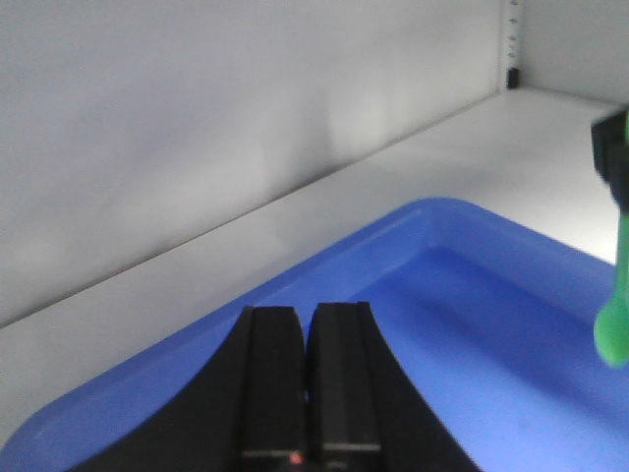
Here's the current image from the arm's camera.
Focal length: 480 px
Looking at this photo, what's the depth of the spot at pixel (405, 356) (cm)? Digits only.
27.5

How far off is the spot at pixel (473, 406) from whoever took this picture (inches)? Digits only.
9.6

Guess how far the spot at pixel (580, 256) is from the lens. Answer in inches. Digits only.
11.1

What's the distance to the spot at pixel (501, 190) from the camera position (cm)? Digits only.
41.1

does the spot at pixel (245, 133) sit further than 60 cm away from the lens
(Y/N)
N.

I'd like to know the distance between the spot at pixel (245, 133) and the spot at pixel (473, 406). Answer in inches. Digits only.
10.9

